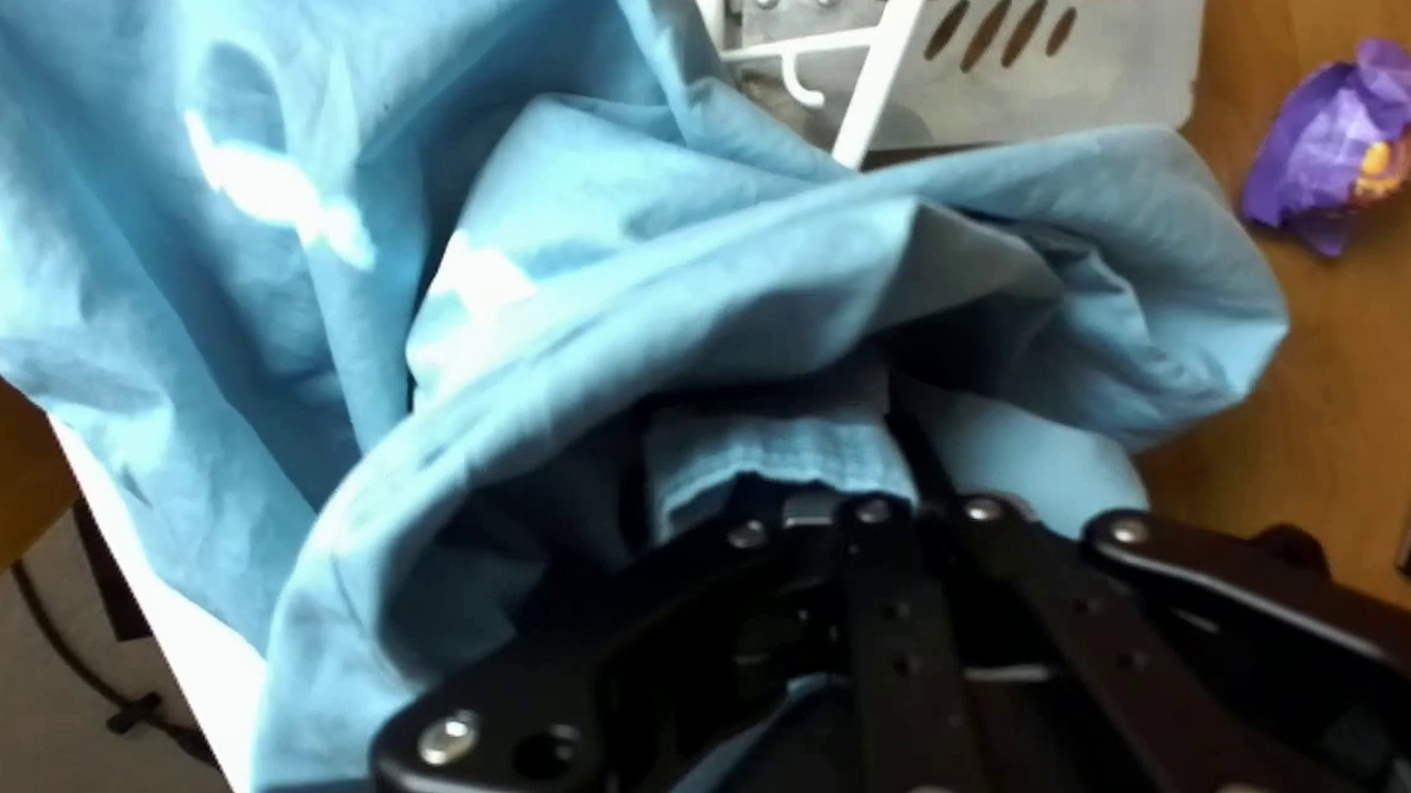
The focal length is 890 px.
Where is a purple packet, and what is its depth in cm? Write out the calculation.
Location: (1354, 137)
Edge pixels: (1287, 97), (1389, 194)
Span in pixels = sqrt((1389 - 1287)**2 + (194 - 97)**2) = 141 px
Real span ~ 4.2 cm
Distance = focal length * real span / span in pixels = 890 * 4.2 / 141 = 26.5 cm
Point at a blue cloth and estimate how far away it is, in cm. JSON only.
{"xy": [379, 204], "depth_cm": 18.7}
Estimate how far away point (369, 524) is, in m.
0.11
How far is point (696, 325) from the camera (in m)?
0.13
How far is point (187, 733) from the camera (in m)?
1.00
